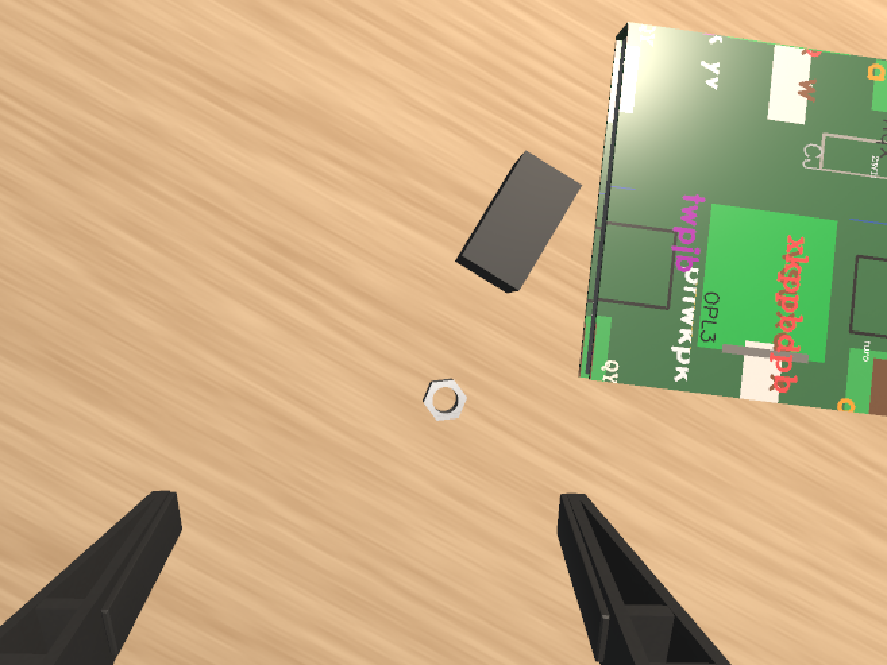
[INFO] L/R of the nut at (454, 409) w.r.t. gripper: Right.
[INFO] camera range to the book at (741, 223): 210 millimeters.
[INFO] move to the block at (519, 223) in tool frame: Right: 42 millimeters, up: 35 millimeters and forward: 97 millimeters.
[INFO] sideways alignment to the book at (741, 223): Right: 120 millimeters.
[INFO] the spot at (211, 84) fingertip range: 161 millimeters.
